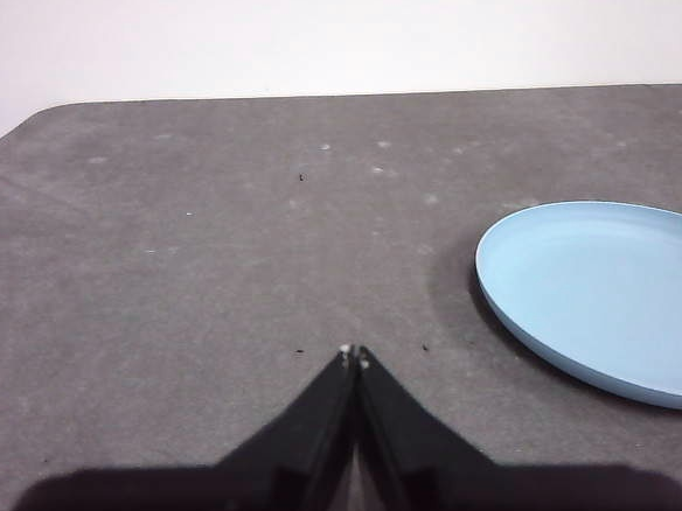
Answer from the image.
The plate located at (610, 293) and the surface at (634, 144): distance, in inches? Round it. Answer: About 13 inches.
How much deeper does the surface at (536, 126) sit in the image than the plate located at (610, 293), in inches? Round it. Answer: About 12 inches.
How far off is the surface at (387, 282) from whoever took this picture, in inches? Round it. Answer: About 14 inches.
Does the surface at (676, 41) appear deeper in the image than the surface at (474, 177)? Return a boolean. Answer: True
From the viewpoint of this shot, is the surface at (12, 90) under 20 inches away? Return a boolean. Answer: False
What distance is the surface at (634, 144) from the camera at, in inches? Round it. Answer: About 23 inches.
